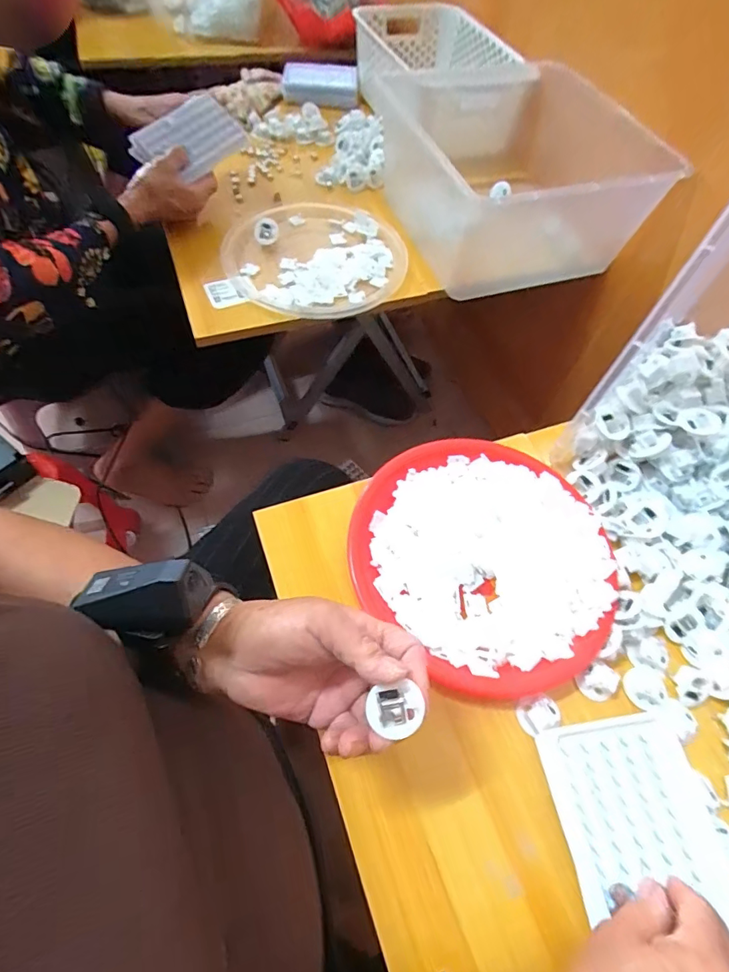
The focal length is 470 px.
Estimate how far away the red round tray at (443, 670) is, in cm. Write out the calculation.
Opposite edges: (363, 608), (615, 608)
Real size ≈ 22.3 cm
Size in pixels = 615 - 363 = 252 px
Depth = focal length · real size / size in pixels = 470 · 22.3 / 252 = 41.6 cm
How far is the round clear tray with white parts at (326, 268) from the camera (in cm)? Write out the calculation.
Opposite edges: (221, 261), (408, 261)
Real size ≈ 25.0 cm
Size in pixels = 408 - 221 = 187 px
Depth = focal length · real size / size in pixels = 470 · 25.0 / 187 = 62.8 cm
